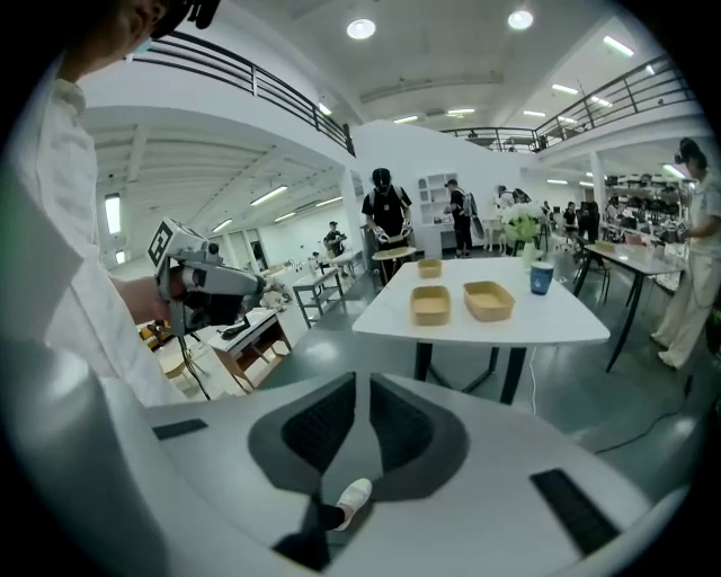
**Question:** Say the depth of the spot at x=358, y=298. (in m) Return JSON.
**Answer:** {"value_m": 2.69}

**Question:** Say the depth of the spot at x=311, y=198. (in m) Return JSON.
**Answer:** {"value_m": 4.59}

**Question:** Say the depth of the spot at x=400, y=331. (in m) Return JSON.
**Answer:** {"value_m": 0.43}

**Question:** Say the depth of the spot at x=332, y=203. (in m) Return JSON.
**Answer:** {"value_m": 4.58}

